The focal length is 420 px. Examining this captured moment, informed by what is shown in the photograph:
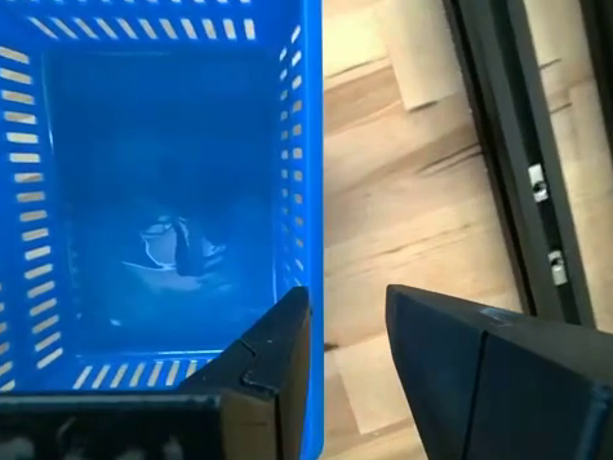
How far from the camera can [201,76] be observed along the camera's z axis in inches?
6.70

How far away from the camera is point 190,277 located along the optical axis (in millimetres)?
183

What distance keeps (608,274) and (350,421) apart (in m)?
0.138

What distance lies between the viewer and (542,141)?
16.4 cm

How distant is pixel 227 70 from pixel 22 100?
0.253 ft

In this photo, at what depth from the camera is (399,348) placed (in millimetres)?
94

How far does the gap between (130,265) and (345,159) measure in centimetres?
10.3

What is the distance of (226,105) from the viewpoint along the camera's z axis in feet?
0.566

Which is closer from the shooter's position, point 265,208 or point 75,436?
point 75,436

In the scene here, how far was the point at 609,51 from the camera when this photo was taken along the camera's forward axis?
0.170 metres

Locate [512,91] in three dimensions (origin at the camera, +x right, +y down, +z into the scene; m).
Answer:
(0.083, -0.056, 0.166)

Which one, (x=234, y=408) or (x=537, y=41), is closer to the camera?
(x=234, y=408)

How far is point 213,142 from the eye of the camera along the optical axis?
17.5cm

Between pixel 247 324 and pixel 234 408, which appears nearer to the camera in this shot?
pixel 234 408

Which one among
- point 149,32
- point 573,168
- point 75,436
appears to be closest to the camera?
point 75,436

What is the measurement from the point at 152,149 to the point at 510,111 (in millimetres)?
145

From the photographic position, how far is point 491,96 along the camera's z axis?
16.5 centimetres

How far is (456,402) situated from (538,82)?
14.5cm

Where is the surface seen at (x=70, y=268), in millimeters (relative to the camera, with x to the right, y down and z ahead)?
(-101, 16, 180)

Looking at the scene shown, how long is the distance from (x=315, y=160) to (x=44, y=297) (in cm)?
12.8

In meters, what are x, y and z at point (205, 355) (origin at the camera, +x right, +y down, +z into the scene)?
(-0.045, 0.056, 0.186)

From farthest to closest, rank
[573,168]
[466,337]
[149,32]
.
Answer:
1. [573,168]
2. [149,32]
3. [466,337]

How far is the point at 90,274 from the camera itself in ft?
0.593
